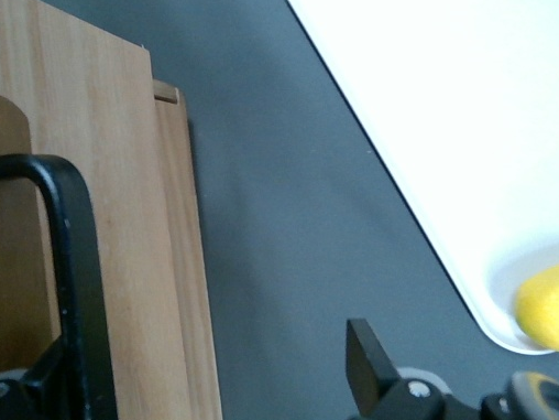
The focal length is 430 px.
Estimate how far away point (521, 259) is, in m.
0.317
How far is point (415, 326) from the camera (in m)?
0.350
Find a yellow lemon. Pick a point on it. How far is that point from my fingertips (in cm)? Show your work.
Where the fingertips would meet: at (217, 327), depth ≈ 15.5 cm
Yellow lemon: at (552, 301), depth ≈ 27.7 cm
Ahead = object depth − fingertip depth = 27.7 − 15.5 = 12.2 cm
Right of the fingertips ≈ 21.4 cm
Down from the fingertips ≈ 2.6 cm
Total distance = √(ahead² + right² + down²) = √(12.2² + 21.4² + 2.6²) = 24.8 cm
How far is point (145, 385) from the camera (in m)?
0.206
